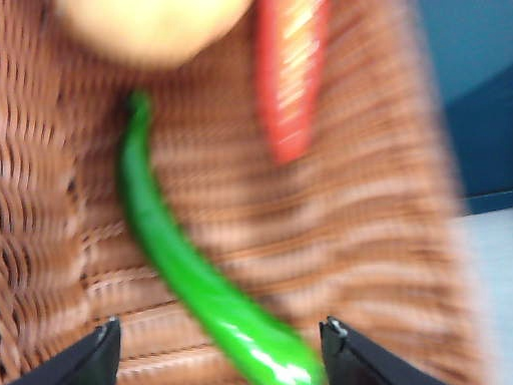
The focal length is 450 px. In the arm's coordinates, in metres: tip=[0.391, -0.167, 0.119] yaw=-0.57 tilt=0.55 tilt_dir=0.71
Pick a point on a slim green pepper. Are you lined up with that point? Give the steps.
Slim green pepper: pixel (200, 282)
Spot straight below the gripper: (197, 327)
Error right in the image ~ 0.001 m
Error up in the image ~ 0.020 m
Image right, in the arm's axes = (cos(yaw), sin(yaw)) = (cos(-0.57), sin(-0.57)) = (0.842, -0.540)
Image up, in the arm's axes = (-sin(yaw), cos(yaw)) = (0.540, 0.842)
Move = error right * image right + error up * image up = 0.001 * (0.842, -0.540) + 0.020 * (0.540, 0.842) = (0.012, 0.016) m
Goal = tip + move = (0.391, -0.167) + (0.012, 0.016) = (0.403, -0.151) m
Length of the move = sqrt(0.012**2 + 0.016**2) = 0.02000 m
Lined up (within 0.02 m)? 0.02000 >= 0.02, so no
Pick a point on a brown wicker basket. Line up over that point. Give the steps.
Brown wicker basket: pixel (16, 201)
Spot straight below the gripper: (197, 327)
Error right in the image ~ -0.073 m
Error up in the image ~ 0.051 m
Image right, in the arm's axes = (cos(yaw), sin(yaw)) = (cos(-0.57), sin(-0.57)) = (0.842, -0.540)
Image up, in the arm's axes = (-sin(yaw), cos(yaw)) = (0.540, 0.842)
Move = error right * image right + error up * image up = -0.073 * (0.842, -0.540) + 0.051 * (0.540, 0.842) = (-0.034, 0.082) m
Goal = tip + move = (0.391, -0.167) + (-0.034, 0.082) = (0.357, -0.085) m
Length of the move = sqrt((-0.034)**2 + 0.082**2) = 0.089 m
Lined up already (within 0.02 m)? 0.089 >= 0.02, so no
